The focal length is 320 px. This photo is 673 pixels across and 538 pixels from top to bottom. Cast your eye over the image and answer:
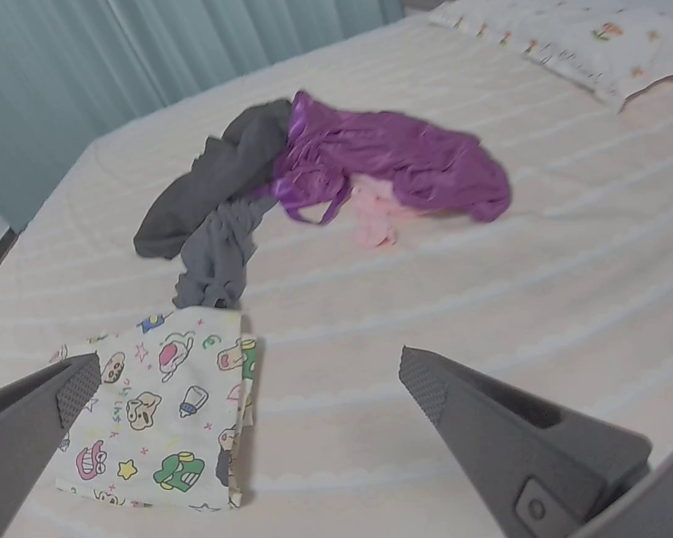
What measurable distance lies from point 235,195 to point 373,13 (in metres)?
1.402

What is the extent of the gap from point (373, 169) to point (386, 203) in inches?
1.94

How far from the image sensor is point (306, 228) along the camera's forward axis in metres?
0.472

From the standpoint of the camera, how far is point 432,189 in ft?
1.301

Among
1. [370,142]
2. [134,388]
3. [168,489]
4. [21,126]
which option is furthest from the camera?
[21,126]

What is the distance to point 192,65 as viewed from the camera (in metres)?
1.198

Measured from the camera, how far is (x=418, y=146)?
42.3 cm

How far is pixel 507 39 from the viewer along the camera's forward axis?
2.201ft

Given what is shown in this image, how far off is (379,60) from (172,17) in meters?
1.005

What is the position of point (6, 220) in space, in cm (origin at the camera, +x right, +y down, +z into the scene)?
(-240.7, -23.4, 152.9)

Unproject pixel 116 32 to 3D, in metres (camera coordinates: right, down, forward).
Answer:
(-0.964, -1.076, 0.956)

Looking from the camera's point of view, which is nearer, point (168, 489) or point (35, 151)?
point (168, 489)

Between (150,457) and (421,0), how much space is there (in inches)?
69.54

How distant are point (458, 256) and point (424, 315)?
86mm

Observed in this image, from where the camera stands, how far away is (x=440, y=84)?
65.0 centimetres

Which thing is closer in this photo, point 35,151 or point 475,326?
point 475,326

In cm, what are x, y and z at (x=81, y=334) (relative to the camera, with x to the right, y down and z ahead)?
(-40.6, 13.0, 42.0)

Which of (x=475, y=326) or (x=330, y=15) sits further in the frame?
(x=330, y=15)

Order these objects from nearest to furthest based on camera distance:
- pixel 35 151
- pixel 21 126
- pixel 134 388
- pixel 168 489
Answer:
pixel 168 489
pixel 134 388
pixel 21 126
pixel 35 151

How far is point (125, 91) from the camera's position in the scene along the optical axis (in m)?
1.182

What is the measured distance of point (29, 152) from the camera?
1.264 m

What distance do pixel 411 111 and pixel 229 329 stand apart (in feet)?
1.760

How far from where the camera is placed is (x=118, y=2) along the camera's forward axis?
2.810ft
